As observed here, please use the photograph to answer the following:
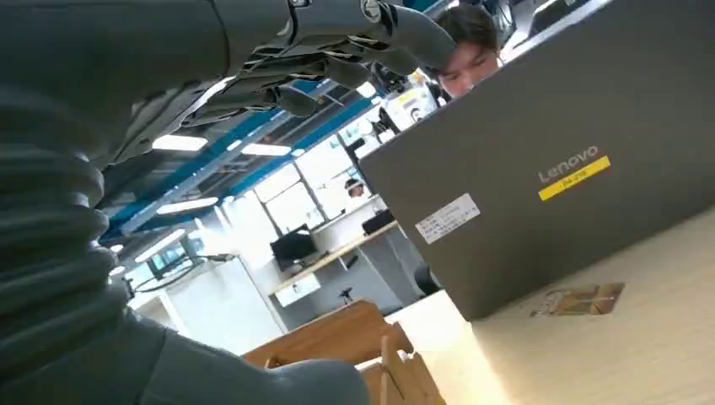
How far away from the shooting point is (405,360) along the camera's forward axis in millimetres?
223

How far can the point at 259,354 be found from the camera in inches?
10.77
